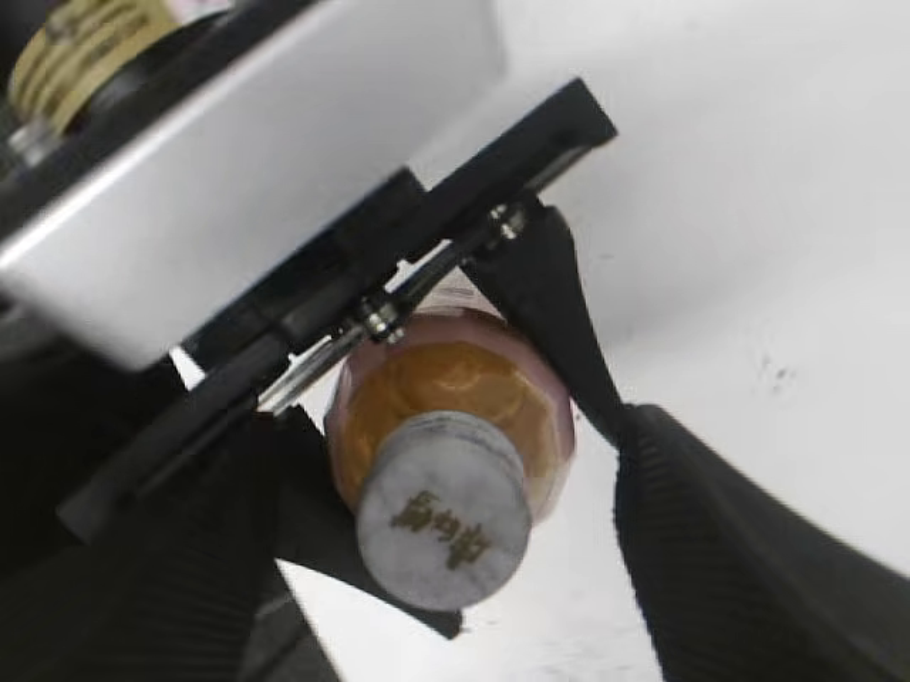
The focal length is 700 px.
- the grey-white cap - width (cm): 2.8
